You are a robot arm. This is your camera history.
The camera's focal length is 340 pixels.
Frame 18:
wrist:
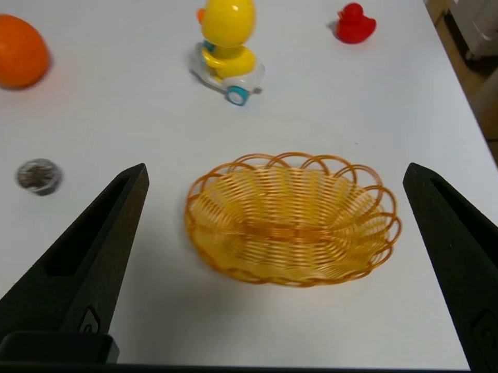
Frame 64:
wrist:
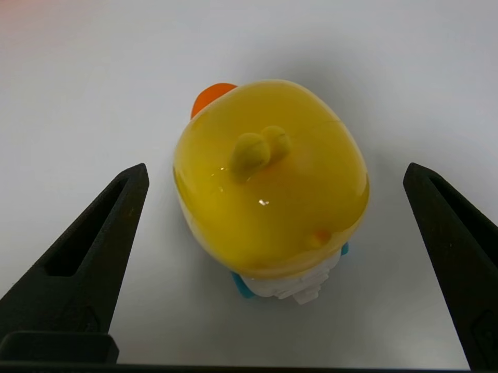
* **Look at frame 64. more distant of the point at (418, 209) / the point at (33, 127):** point at (33, 127)
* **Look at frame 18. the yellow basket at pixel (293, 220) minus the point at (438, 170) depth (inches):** -2.1
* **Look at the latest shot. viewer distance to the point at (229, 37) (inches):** 8.5
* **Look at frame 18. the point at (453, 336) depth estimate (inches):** 11.6
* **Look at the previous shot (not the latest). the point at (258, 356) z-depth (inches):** 11.1
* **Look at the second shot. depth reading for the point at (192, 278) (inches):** 7.4
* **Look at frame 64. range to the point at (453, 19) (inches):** 8.3
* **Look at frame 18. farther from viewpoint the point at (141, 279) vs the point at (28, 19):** point at (28, 19)
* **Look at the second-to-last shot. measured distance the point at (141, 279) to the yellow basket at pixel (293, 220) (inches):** 5.9
